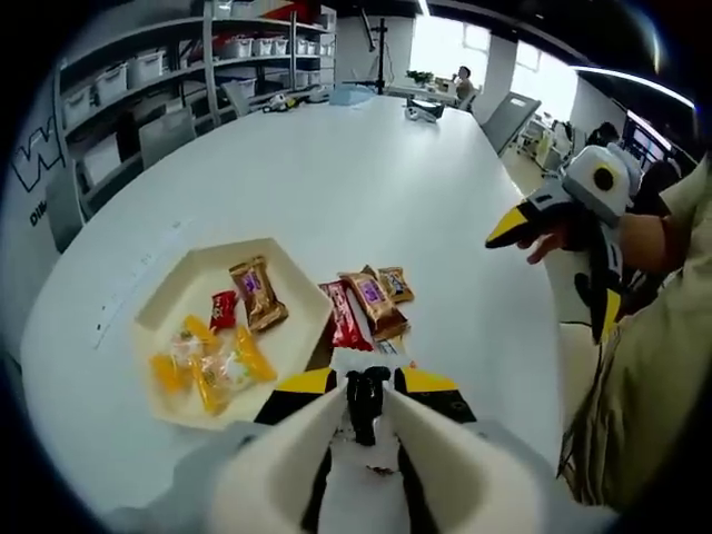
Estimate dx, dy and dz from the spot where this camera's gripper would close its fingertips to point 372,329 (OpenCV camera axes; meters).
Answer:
(0.012, 0.005, 0.078)

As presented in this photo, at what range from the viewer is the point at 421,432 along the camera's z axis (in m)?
0.06

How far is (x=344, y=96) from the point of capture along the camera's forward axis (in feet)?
3.13

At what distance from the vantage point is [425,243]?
0.30 metres

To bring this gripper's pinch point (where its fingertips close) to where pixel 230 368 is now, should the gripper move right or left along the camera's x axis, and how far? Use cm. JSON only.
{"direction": "left", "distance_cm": 10.1}

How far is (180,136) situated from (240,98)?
714 mm

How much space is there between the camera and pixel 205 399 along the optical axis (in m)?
0.14

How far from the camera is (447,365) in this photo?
0.19 m

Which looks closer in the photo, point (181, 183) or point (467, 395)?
point (467, 395)

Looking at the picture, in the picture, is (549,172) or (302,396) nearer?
(302,396)

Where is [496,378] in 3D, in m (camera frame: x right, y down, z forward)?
(0.129, 0.106, 0.178)

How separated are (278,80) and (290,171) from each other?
3.44 metres

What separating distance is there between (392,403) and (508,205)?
1.474ft

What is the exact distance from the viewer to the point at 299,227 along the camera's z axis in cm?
30.6

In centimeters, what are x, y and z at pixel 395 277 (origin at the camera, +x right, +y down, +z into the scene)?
(3.6, 1.1, 24.5)

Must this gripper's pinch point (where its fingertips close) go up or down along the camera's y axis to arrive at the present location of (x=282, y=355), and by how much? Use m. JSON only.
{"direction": "down", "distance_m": 0.026}

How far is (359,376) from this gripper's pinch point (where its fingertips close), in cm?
1.4

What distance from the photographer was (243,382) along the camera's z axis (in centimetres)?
15.2

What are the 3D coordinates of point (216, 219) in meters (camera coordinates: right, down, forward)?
(-0.231, -0.075, 0.318)

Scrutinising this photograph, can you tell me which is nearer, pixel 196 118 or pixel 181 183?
pixel 181 183

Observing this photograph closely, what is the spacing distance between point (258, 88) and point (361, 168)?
3092 mm

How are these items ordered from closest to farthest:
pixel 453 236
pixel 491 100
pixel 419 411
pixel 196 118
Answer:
pixel 419 411, pixel 453 236, pixel 196 118, pixel 491 100

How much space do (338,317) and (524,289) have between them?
0.24 metres

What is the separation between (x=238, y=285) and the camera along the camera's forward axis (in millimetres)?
221

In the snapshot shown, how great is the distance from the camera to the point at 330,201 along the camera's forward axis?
351mm

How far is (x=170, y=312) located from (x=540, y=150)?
4.74 m

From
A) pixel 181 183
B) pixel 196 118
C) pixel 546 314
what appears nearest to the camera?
pixel 546 314
